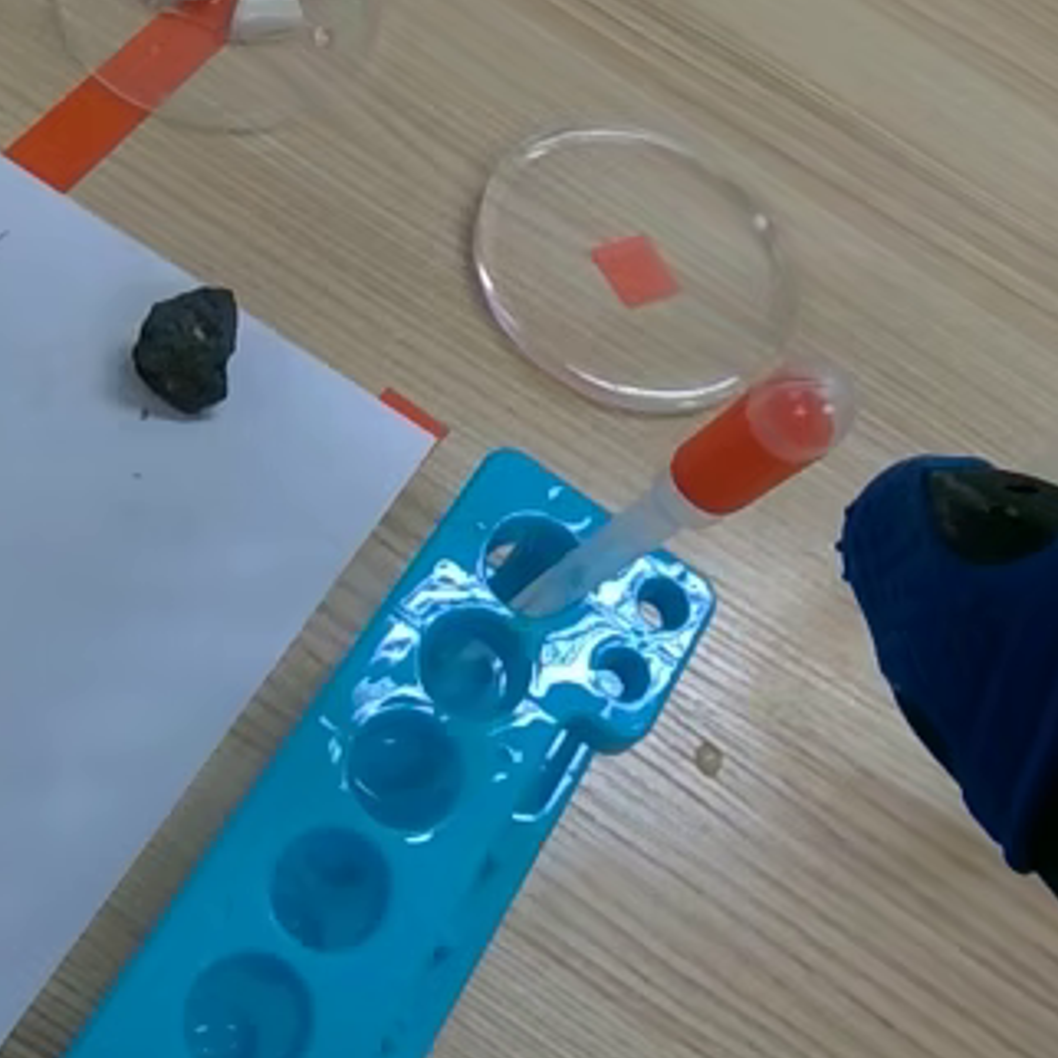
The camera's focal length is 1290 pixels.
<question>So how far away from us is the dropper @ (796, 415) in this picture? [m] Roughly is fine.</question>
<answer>Its depth is about 0.15 m.</answer>
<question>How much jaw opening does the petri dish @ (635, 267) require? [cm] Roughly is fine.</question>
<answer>9 cm or so.</answer>
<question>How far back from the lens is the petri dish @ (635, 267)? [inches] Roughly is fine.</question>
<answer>About 14 in from the camera.</answer>
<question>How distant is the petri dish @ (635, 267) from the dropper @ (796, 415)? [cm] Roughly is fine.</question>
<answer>21 cm or so.</answer>
